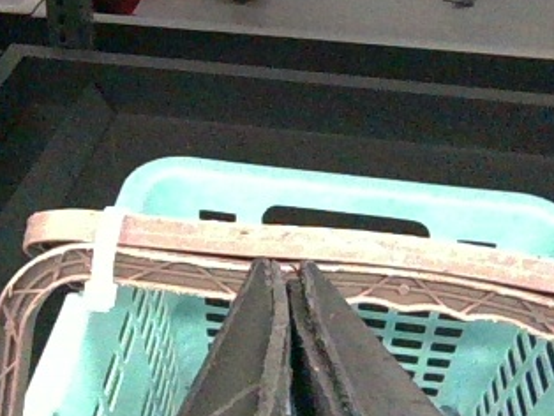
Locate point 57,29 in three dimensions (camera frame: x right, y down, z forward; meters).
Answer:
(-0.271, -0.220, 0.832)

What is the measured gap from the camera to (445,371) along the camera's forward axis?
53.1 centimetres

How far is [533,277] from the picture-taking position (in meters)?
0.25

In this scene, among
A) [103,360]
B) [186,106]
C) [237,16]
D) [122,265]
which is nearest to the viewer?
[122,265]

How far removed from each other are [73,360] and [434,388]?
305mm

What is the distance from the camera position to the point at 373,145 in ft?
2.74

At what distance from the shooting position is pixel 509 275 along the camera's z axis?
247 millimetres

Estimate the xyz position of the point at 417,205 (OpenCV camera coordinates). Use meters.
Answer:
(0.088, -0.003, 0.455)

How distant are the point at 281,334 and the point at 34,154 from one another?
747mm

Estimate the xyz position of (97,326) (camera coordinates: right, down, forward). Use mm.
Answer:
(-93, 61, 368)

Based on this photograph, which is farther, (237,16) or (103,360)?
(237,16)

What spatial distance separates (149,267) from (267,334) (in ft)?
0.57

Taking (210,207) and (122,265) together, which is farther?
(210,207)

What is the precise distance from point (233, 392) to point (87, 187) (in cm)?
69.2

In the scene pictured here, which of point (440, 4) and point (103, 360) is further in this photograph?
point (440, 4)

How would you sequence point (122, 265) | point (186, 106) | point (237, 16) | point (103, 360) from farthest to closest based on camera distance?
point (237, 16), point (186, 106), point (103, 360), point (122, 265)

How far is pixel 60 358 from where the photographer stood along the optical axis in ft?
1.10

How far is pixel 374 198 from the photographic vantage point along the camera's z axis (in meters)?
0.46

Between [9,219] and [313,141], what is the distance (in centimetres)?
35.3

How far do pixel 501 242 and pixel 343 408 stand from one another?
41.8 centimetres

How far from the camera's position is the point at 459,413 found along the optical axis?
1.786 ft

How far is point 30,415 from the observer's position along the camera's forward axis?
0.31m

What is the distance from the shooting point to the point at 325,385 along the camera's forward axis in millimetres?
77
